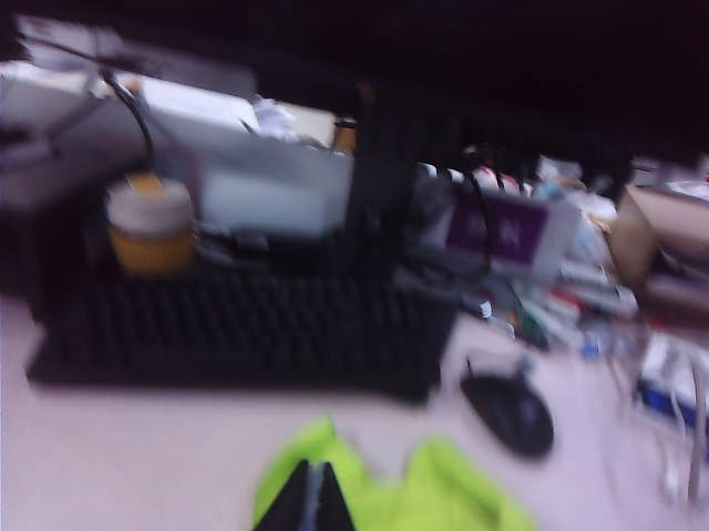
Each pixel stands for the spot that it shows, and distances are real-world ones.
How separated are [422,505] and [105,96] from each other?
62.1cm

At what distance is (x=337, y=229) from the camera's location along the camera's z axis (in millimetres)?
626

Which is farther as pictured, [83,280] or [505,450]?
[83,280]

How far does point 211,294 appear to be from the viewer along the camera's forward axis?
20.29 inches

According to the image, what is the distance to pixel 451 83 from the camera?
0.416m

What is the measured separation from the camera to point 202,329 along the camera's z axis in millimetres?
473

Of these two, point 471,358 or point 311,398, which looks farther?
point 471,358

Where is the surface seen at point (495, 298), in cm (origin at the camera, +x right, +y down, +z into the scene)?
(17.2, 4.1, 65.5)

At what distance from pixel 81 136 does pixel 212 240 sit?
0.212 metres

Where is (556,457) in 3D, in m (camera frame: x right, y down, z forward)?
(0.174, 0.173, 0.457)

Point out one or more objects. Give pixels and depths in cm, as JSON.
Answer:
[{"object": "jar", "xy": [150, 227], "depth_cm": 51.6}, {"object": "rag", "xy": [443, 499], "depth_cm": 36.0}]

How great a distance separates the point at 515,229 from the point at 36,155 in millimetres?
556

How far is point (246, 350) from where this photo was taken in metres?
0.459

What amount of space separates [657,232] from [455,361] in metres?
0.330

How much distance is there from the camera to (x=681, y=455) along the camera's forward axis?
0.483 meters

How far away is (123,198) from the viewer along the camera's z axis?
1.691 ft

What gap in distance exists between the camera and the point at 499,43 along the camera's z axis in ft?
1.295
